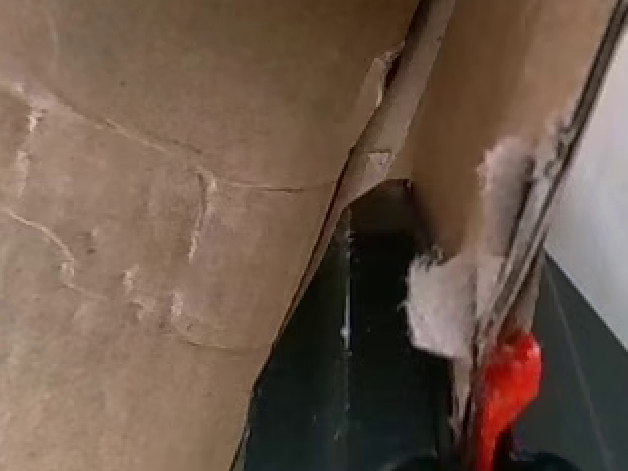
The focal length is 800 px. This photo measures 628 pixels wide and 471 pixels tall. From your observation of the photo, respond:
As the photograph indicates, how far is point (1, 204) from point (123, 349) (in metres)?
0.026

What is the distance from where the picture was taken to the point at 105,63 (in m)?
0.076

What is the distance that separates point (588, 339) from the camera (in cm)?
6.8

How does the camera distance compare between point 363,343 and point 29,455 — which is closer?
point 363,343

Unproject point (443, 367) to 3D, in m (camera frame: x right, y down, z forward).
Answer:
(0.011, 0.010, 0.066)

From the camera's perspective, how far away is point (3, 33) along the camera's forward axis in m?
0.071

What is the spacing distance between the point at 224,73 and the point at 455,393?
39 mm

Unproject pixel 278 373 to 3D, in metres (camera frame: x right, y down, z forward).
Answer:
(-0.003, 0.011, 0.066)

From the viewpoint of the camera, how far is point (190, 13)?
0.076 meters

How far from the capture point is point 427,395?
0.210 feet

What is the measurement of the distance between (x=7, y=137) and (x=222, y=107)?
0.069 feet

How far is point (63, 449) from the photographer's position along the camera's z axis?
0.348ft

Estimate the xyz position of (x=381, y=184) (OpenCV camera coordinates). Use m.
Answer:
(0.007, -0.006, 0.088)

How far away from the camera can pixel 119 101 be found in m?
0.080

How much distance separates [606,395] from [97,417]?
65 mm

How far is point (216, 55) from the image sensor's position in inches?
3.14

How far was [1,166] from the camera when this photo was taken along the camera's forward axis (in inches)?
3.11

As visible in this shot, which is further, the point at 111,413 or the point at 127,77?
the point at 111,413

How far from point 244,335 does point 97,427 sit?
2.2cm
